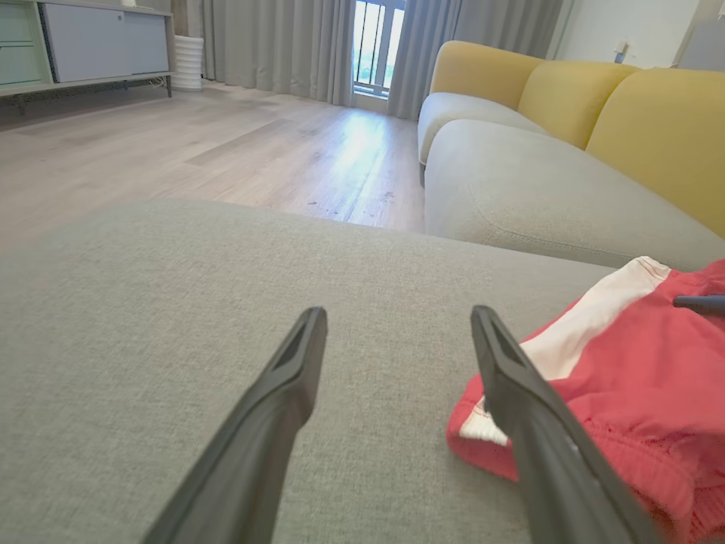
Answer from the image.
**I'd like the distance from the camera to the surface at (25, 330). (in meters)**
0.216 m

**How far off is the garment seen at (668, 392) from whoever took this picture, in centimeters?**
15.0 cm

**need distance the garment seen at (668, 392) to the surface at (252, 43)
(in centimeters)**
395.1 cm

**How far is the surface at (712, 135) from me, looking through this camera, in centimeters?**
80.5 cm

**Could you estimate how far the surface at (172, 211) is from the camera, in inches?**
15.1 in

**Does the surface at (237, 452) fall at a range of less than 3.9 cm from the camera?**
no

